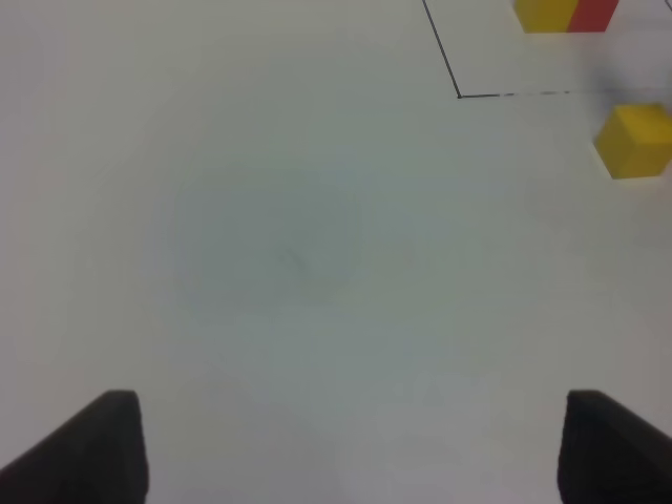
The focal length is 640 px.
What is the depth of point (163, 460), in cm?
35.8
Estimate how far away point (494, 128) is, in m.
0.515
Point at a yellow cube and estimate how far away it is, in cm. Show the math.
Pixel: (634, 140)
Endpoints: (633, 104), (633, 177)
Span in the image = 177 − 104 = 73 px
Real span ≈ 5.4 cm
Distance = focal length × real span ÷ span in the image = 640 × 5.4 ÷ 73 = 47.3 cm
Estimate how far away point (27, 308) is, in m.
0.411
